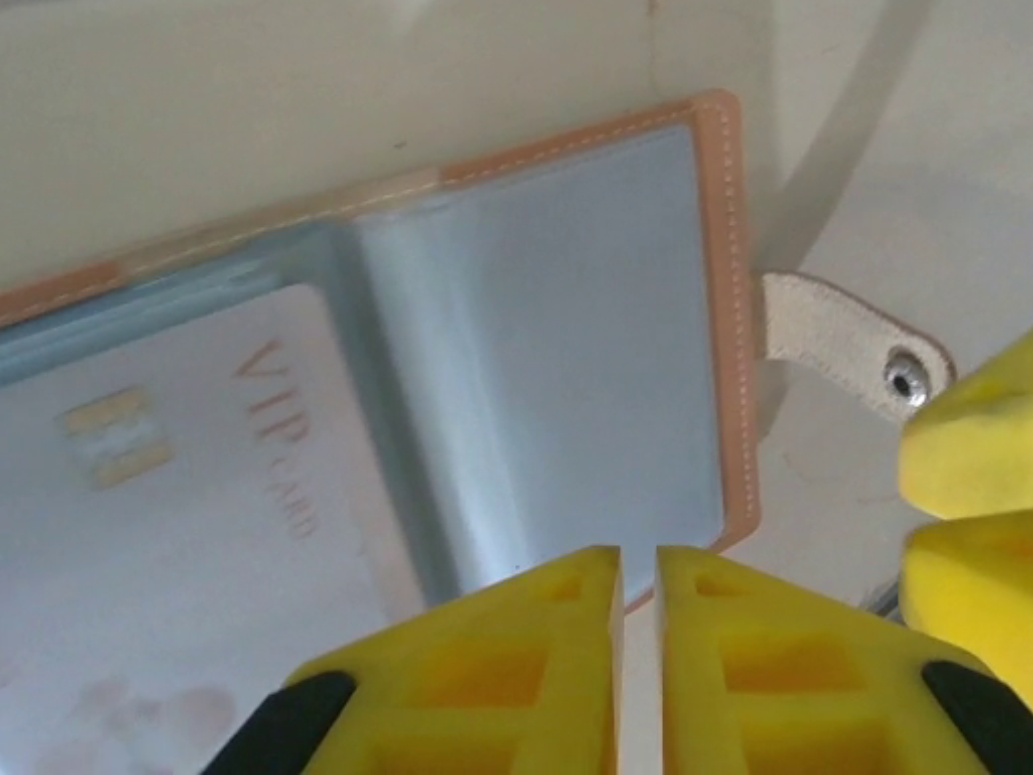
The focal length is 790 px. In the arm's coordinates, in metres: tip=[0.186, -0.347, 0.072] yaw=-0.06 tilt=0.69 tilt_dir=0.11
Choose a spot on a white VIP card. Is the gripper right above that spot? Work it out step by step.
White VIP card: at (192, 534)
Spot straight below the gripper: (462, 439)
Error right in the picture ≈ -0.040 m
Error up in the picture ≈ 0.002 m
Picture right, in the arm's axes = (cos(yaw), sin(yaw)) = (cos(-0.06), sin(-0.06)) = (0.998, -0.060)
Picture up, in the arm's axes = (-sin(yaw), cos(yaw)) = (0.060, 0.998)
Move = error right * picture right + error up * picture up = -0.040 * (0.998, -0.060) + 0.002 * (0.060, 0.998) = (-0.040, 0.004) m
Target = tip + move = (0.186, -0.347) + (-0.040, 0.004) = (0.146, -0.343) m
Length of the move = sqrt((-0.040)^2 + 0.004^2) = 0.040 m
Lined up (within 0.02 m)? 0.040 >= 0.02, so no
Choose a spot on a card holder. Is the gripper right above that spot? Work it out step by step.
Card holder: at (540, 302)
Spot straight below the gripper: (462, 439)
Error right in the picture ≈ 0.015 m
Error up in the picture ≈ 0.020 m
Picture right, in the arm's axes = (cos(yaw), sin(yaw)) = (cos(-0.06), sin(-0.06)) = (0.998, -0.060)
Picture up, in the arm's axes = (-sin(yaw), cos(yaw)) = (0.060, 0.998)
Move = error right * picture right + error up * picture up = 0.015 * (0.998, -0.060) + 0.020 * (0.060, 0.998) = (0.016, 0.019) m
Target = tip + move = (0.186, -0.347) + (0.016, 0.019) = (0.202, -0.328) m
Length of the move = sqrt(0.016^2 + 0.019^2) = 0.025 m
Lined up (within 0.02 m)? 0.025 >= 0.02, so no
